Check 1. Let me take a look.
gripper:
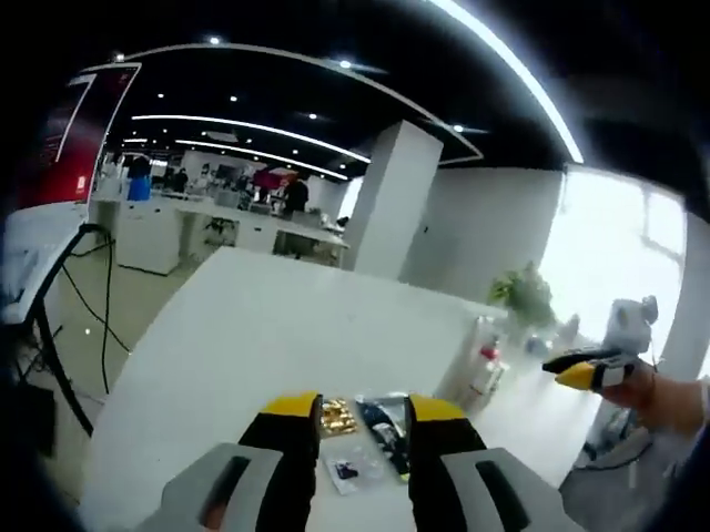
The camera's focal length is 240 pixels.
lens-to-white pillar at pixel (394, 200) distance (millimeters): 2698
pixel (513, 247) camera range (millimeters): 2198
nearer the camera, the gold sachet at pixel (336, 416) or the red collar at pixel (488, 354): gold sachet
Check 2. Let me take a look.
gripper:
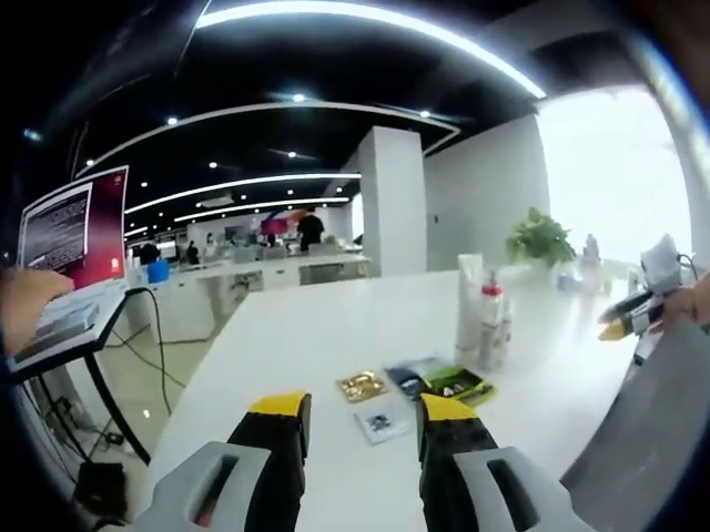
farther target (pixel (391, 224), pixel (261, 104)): pixel (391, 224)
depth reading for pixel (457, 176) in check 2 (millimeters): 2921
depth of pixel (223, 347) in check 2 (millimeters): 474
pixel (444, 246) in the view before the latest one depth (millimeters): 3192
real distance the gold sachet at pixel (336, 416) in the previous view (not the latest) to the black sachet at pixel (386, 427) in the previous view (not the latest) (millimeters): 72
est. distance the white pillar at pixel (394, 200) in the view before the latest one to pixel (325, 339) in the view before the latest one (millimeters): 2545
